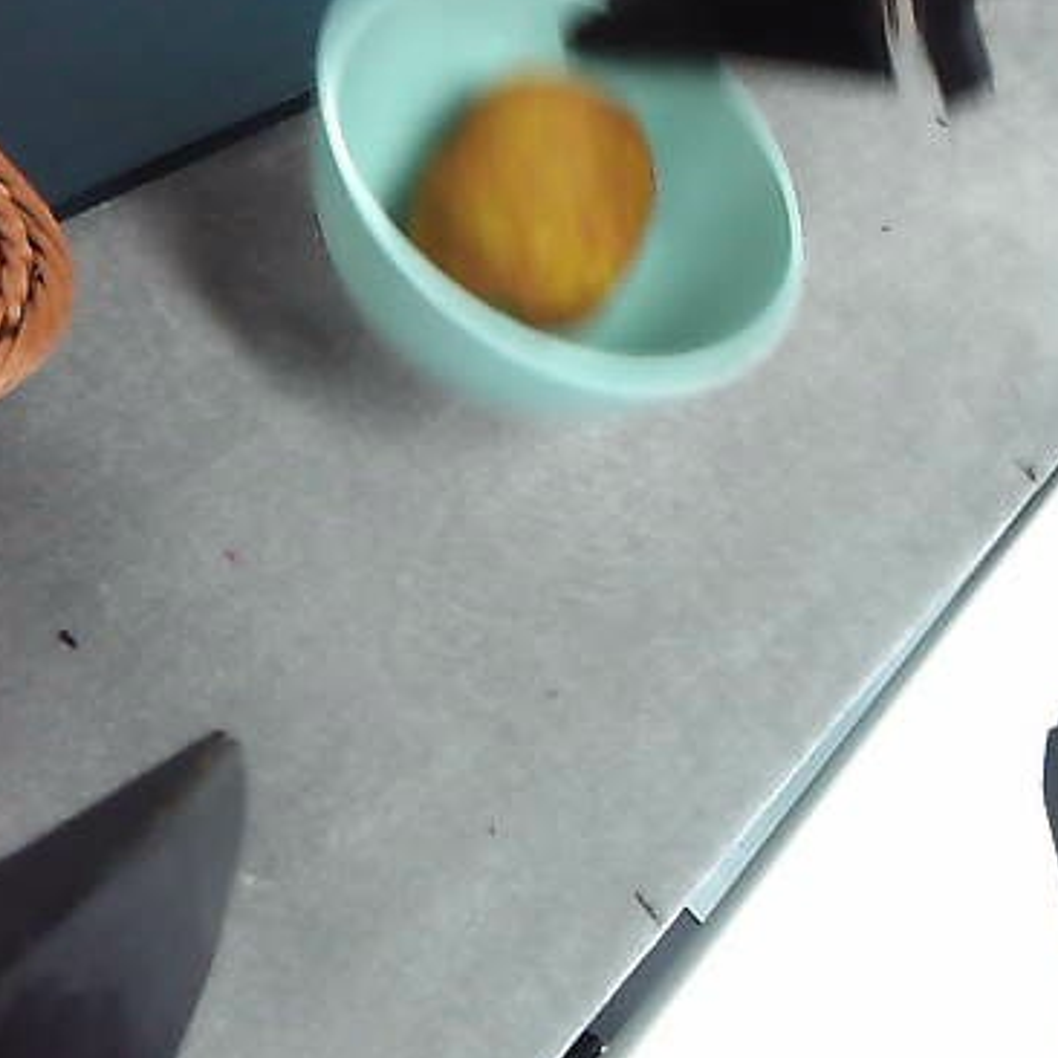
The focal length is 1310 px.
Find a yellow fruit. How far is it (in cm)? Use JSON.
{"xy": [533, 198], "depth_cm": 34.0}
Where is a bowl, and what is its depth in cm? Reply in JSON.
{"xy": [443, 13], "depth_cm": 34.2}
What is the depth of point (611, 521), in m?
0.39
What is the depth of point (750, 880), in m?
0.36
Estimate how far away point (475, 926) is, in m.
0.32
